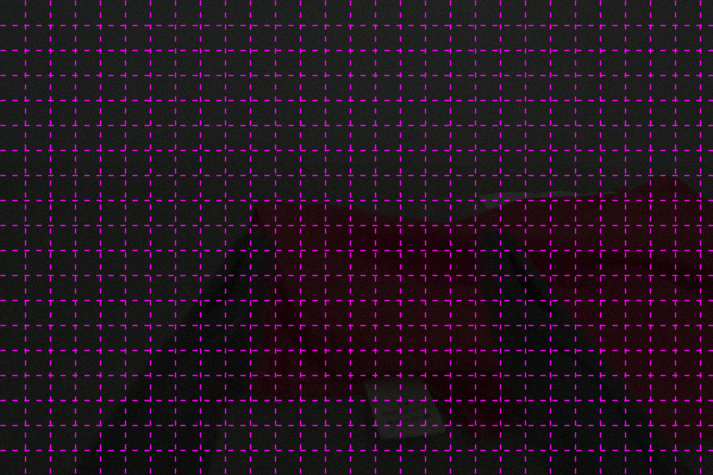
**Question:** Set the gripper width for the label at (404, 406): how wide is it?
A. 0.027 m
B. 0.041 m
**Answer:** A

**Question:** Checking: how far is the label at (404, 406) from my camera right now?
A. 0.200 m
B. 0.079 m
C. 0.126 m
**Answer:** A

